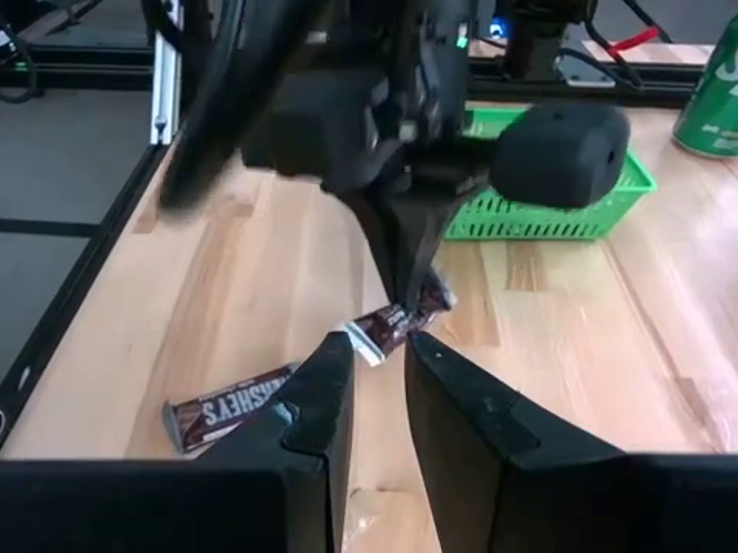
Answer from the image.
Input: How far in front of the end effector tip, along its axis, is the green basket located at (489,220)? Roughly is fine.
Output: 25 cm
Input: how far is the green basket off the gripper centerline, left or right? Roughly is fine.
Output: 10 cm right
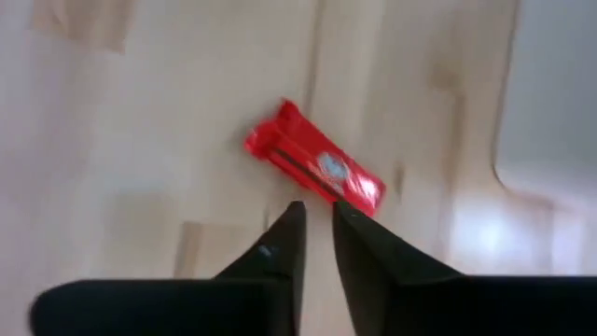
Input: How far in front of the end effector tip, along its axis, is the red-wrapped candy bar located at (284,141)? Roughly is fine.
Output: 6 cm
